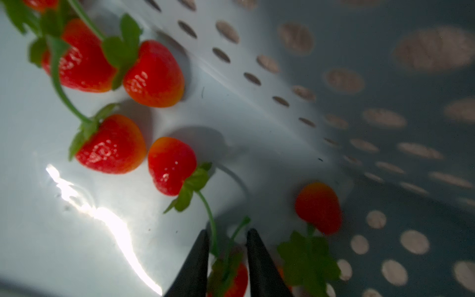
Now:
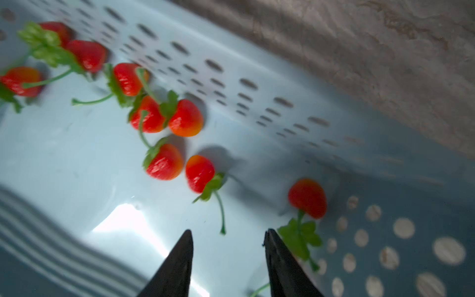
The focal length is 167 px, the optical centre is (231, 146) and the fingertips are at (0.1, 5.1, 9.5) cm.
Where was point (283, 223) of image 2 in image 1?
[284, 237]
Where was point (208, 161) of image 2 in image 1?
[187, 148]
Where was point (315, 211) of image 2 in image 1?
[326, 226]
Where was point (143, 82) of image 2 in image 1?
out of view
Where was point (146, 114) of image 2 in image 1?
[71, 52]
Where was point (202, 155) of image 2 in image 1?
[178, 137]
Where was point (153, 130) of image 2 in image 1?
[90, 88]
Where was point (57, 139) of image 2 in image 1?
out of view
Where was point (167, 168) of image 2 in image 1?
[115, 156]
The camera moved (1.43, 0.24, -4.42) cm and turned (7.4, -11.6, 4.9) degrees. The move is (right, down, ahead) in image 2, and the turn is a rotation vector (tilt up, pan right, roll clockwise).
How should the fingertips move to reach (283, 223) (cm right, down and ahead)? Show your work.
Same point in image 1: (284, 237)
Lens distortion: small
Corrected for the turn = (284, 237) rotated by (-7.4, 11.6, -4.9) degrees = (342, 271)
Shift in x = 342 - 283 = 59 px
Pixels from centre = 342 - 231 = 111 px
Depth = (focal length * move right - pixels from centre * move ahead) / shift = (167 * 1.43 - 111 * (-4.42)) / 59 = (238.81 - (-490.62)) / 59 = 729.43 / 59 = 12.4 cm
Right of the camera ~ 3.9 cm
Down from the camera ~ 5.4 cm
Offset = (right, down, depth) - fingertips = (3.9, 5.4, 12.4) - (0.1, 5.1, 9.5) = (3.8, 0.3, 2.9) cm
Would closing now pinch that exact spot? no
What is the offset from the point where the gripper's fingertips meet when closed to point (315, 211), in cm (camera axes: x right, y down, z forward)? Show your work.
Same point in image 1: (326, 226)
Lens distortion: small
Corrected for the turn = (326, 226) rotated by (-7.4, 11.6, -4.9) degrees = (398, 259)
Shift in x = 398 - 315 = 83 px
Pixels from centre = 398 - 231 = 167 px
Depth = (focal length * move right - pixels from centre * move ahead) / shift = (167 * 1.43 - 167 * (-4.42)) / 83 = (238.81 - (-738.14)) / 83 = 976.95 / 83 = 11.8 cm
Right of the camera ~ 5.9 cm
Down from the camera ~ 4.3 cm
Offset = (right, down, depth) - fingertips = (5.9, 4.3, 11.8) - (0.1, 5.1, 9.5) = (5.8, -0.8, 2.3) cm
Would closing now pinch that exact spot? no
